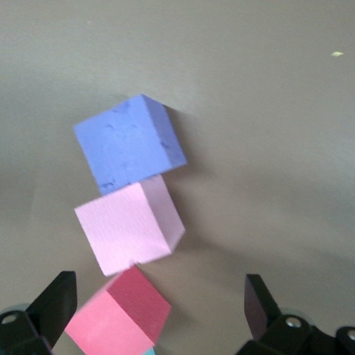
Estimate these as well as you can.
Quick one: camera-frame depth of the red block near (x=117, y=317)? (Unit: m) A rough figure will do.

Around 0.24 meters.

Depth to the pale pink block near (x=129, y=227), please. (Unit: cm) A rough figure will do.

I'd say 22 centimeters.

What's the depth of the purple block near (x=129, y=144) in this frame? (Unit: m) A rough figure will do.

0.21 meters or so.

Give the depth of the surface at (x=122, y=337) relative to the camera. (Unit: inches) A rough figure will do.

It's roughly 9 inches from the lens.

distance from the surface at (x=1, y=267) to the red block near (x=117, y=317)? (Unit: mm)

Roughly 174 millimeters in a straight line.

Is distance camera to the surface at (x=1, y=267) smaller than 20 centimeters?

No

